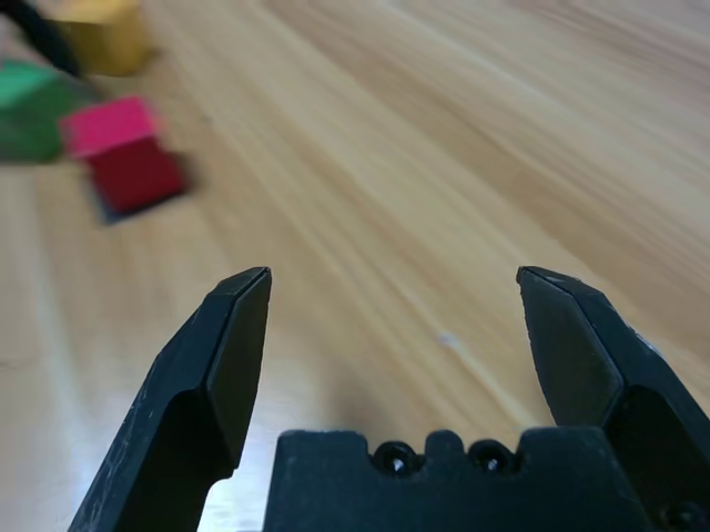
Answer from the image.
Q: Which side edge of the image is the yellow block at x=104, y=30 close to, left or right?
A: Left.
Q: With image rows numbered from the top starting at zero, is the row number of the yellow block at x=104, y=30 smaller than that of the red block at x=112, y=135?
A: Yes.
